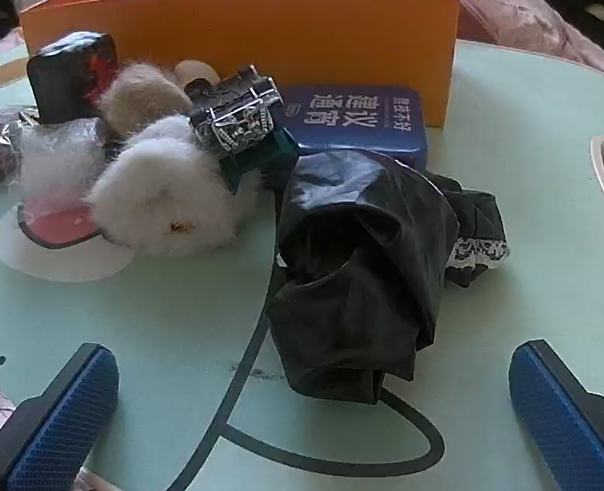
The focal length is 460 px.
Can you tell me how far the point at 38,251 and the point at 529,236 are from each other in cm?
18.5

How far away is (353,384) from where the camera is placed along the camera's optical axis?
10.1cm

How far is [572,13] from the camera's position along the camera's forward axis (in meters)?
0.925

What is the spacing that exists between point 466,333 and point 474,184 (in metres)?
0.080

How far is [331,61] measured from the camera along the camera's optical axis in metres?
0.205

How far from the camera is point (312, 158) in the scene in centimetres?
11.4

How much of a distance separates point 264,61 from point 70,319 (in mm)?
147

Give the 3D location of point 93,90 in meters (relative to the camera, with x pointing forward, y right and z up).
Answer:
(0.171, -0.087, 0.063)

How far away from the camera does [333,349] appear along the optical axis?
0.096 meters

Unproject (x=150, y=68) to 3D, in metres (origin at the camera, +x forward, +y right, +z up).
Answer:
(0.167, -0.060, 0.069)

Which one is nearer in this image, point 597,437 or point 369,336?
point 597,437

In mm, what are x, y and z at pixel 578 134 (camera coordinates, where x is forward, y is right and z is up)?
(220, 153, 59)

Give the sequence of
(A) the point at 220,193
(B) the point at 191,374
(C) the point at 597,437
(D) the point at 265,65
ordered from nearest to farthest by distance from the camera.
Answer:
(C) the point at 597,437 < (B) the point at 191,374 < (A) the point at 220,193 < (D) the point at 265,65

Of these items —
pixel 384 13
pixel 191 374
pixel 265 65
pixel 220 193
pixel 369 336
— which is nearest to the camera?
pixel 369 336

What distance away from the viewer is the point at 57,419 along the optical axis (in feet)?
0.259

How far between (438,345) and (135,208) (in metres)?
0.103

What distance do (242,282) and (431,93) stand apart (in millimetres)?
133

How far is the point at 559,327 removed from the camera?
4.97 inches

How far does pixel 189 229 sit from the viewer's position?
0.150 m

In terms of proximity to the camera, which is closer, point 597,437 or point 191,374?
point 597,437

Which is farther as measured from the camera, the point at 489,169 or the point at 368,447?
the point at 489,169

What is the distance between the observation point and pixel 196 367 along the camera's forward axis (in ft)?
0.400
